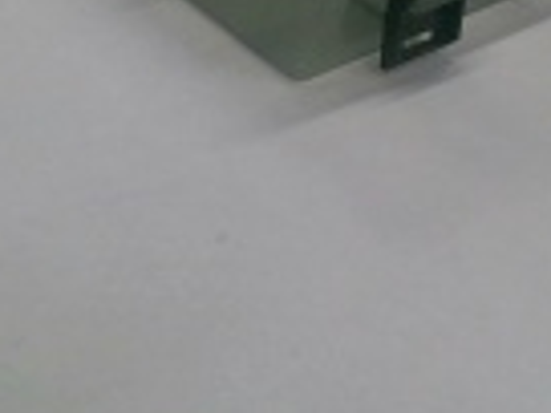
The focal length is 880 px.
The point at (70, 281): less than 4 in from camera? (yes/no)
No.

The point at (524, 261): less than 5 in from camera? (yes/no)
No.

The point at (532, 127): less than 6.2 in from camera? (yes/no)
No.

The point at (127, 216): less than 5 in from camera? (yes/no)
No.

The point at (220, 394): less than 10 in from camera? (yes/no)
Yes.

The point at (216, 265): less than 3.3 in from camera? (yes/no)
No.

